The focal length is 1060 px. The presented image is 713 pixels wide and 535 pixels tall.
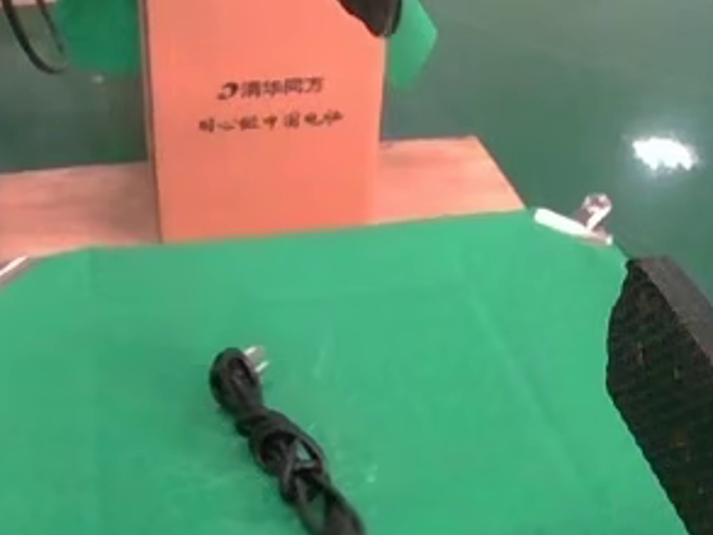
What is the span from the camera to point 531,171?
7.191 feet

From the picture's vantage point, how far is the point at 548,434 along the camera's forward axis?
791 millimetres

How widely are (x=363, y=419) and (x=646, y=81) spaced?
6.311ft

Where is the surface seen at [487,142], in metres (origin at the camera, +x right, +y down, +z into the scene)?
(0.265, -0.264, 2.277)

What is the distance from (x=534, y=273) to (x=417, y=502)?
0.957 ft

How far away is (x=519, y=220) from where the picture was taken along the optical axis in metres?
1.018

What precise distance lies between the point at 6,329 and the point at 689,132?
5.930 feet

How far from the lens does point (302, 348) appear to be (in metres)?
0.851

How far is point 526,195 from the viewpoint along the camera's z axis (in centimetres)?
211.3

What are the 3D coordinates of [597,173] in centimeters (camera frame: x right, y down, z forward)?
(46.8, -18.8, 219.0)

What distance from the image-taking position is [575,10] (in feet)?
9.288

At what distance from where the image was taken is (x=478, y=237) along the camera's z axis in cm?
99.0

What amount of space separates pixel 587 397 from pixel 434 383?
0.113 metres

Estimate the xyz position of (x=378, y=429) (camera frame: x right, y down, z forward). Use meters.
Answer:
(0.013, 0.117, 0.785)

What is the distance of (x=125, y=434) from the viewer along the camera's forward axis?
2.509 feet

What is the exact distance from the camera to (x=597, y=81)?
99.01 inches

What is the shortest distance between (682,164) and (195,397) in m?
1.656
